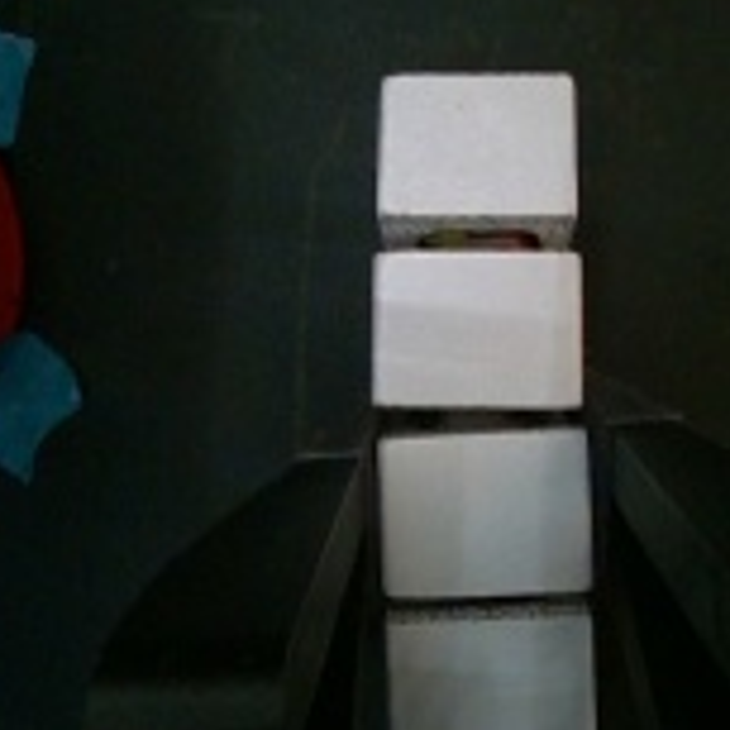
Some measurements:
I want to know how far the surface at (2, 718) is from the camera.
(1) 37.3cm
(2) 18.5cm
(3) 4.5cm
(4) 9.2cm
(2) 18.5cm
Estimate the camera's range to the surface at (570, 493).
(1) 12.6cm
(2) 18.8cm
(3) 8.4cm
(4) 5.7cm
(1) 12.6cm
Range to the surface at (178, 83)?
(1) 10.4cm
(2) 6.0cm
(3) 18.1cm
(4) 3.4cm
(3) 18.1cm
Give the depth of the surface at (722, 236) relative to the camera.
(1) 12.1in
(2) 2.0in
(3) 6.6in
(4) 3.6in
(3) 6.6in
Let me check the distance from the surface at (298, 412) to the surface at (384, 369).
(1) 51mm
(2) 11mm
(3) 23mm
(1) 51mm
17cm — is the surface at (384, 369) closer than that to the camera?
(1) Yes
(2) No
(1) Yes
